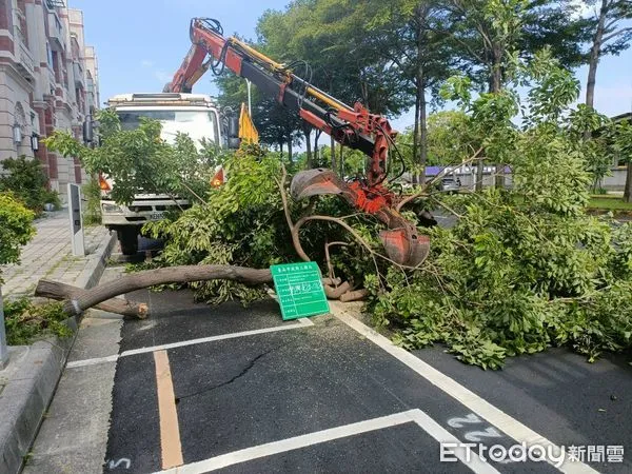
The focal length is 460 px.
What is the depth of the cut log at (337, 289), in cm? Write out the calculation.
Endpoints: (324, 289), (351, 287)
True span ≈ 32.6 cm
Span in pixels = √((351 - 324)² + (289 - 287)²) = 27 px
Distance = focal length × true span / span in pixels = 460 × 32.6 / 27 = 555.4 cm
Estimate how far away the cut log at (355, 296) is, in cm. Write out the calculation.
Endpoints: (339, 297), (368, 293)
True span ≈ 35.1 cm
Span in pixels = √((368 - 339)² + (297 - 293)²) = 29 px
Distance = focal length × true span / span in pixels = 460 × 35.1 / 29 = 556.8 cm
